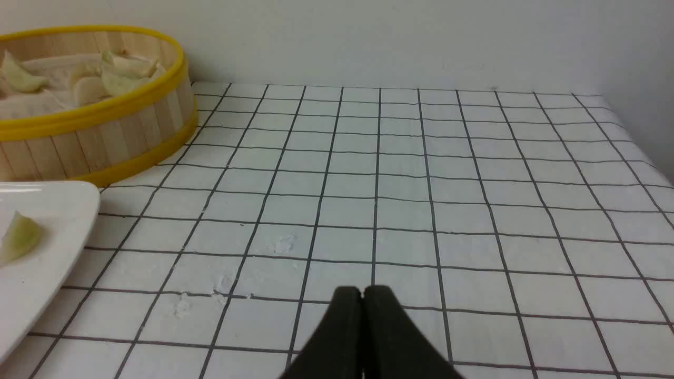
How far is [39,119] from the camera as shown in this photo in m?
0.373

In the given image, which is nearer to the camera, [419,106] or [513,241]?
[513,241]

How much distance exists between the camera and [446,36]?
56.6 centimetres

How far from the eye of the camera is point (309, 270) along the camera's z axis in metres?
0.339

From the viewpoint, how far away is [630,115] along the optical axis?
0.607m

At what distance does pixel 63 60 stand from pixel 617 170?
2.007 feet

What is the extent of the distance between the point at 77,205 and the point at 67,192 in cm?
1.7

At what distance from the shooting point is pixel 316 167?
45.1 cm

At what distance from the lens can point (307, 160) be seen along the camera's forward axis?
462mm

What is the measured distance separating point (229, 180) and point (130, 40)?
0.263 meters

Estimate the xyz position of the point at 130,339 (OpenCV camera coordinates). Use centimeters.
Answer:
(-13.1, 8.6, 29.1)

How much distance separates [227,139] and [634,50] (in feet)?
1.568

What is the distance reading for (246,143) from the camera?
1.601 feet

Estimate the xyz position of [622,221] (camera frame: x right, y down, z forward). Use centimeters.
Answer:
(21.8, 1.9, 38.1)

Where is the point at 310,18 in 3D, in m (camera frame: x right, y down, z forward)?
(-0.043, -0.212, 0.565)

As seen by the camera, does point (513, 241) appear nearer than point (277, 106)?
Yes

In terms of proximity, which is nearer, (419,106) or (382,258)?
(382,258)

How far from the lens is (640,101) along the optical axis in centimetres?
59.6

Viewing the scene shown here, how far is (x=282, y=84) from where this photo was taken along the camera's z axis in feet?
2.011

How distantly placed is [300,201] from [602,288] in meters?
0.234

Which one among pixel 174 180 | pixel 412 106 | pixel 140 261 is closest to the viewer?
pixel 140 261

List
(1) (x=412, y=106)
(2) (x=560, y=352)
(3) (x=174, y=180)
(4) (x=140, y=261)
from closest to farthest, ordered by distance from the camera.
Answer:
(2) (x=560, y=352), (4) (x=140, y=261), (3) (x=174, y=180), (1) (x=412, y=106)

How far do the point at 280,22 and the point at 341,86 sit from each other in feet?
0.349
